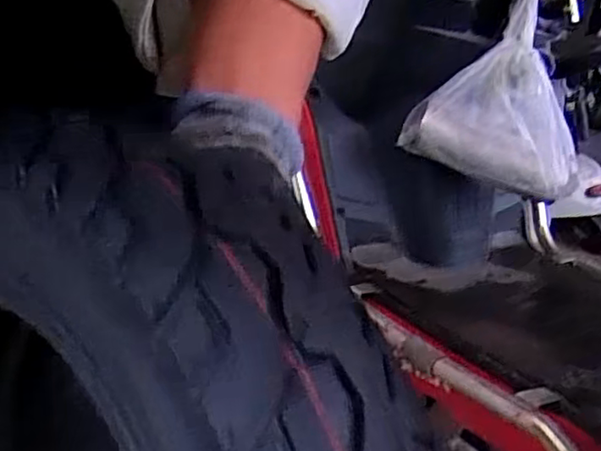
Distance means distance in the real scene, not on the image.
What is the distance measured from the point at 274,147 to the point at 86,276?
0.421 feet

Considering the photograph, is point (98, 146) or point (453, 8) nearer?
point (98, 146)

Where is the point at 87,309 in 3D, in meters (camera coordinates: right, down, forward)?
(-0.062, 0.024, 0.199)

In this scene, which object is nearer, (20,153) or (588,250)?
(20,153)

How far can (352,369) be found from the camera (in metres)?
0.18

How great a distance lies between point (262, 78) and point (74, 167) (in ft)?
0.43

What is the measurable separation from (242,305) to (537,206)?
97.3 centimetres

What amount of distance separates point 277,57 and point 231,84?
28mm

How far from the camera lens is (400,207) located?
92.1 cm

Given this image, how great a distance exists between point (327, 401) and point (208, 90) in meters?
0.19

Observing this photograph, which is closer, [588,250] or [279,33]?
[279,33]

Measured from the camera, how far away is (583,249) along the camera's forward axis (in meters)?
1.70

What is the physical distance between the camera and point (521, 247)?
106.6 cm

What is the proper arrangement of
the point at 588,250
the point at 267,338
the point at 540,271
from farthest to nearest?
the point at 588,250 > the point at 540,271 > the point at 267,338

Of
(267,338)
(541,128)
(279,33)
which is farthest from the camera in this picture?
(541,128)

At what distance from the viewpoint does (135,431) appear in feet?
0.62

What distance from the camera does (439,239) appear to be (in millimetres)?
940

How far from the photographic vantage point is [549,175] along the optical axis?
809 millimetres

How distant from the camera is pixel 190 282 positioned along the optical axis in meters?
0.18

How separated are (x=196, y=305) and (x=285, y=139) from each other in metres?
0.15

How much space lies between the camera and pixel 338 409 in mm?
171

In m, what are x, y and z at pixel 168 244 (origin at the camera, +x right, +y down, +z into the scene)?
(-0.037, 0.005, 0.190)

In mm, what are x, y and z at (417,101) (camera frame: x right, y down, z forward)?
(152, -160, 863)
